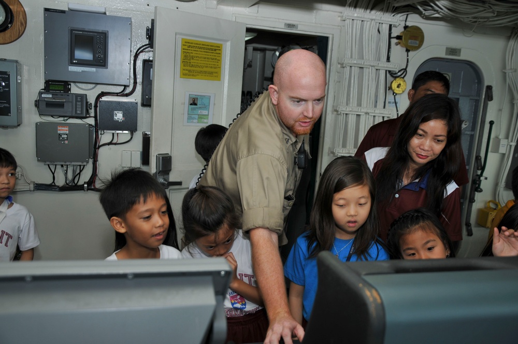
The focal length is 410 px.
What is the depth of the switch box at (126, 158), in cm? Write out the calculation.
Edges: (126, 150), (126, 167)
Real size ~ 15.0 cm
Apparent size = 167 - 150 = 17 px
Depth = focal length * real size / apparent size = 410 * 15.0 / 17 = 361.8 cm
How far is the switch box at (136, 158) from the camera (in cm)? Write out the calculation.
Edges: (136, 150), (136, 167)
Real size ~ 14.9 cm
Apparent size = 167 - 150 = 17 px
Depth = focal length * real size / apparent size = 410 * 14.9 / 17 = 359.4 cm
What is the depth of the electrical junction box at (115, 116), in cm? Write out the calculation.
Edges: (97, 114), (137, 114)
Real size ~ 35.1 cm
Apparent size = 137 - 97 = 40 px
Depth = focal length * real size / apparent size = 410 * 35.1 / 40 = 359.8 cm
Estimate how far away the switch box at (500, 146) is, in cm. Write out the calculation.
Edges: (500, 137), (498, 153)
Real size ~ 16.7 cm
Apparent size = sqrt((500 - 498)**2 + (153 - 137)**2) = 16 px
Depth = focal length * real size / apparent size = 410 * 16.7 / 16 = 427.9 cm
